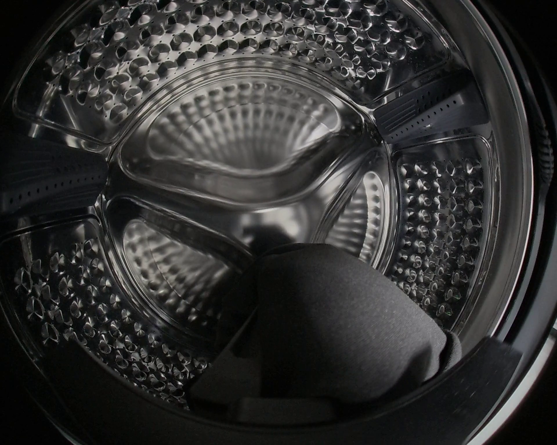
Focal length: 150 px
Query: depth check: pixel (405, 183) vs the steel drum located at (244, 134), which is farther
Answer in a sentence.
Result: Of pixel (405, 183) and the steel drum located at (244, 134), the more remote from the camera is pixel (405, 183).
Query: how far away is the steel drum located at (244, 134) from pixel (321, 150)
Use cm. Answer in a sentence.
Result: The Euclidean distance from pixel (321, 150) to the steel drum located at (244, 134) measures 11.1 cm.
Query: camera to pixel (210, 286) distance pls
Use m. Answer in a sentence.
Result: In camera coordinates, pixel (210, 286) has a depth of 0.197 m.
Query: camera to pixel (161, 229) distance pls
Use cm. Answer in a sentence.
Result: The distance between the lens and pixel (161, 229) is 17.2 cm.
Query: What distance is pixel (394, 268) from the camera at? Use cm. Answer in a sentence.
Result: Measured from the camera, pixel (394, 268) is 23.5 cm away.
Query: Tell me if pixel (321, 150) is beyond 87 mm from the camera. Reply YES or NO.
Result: YES.
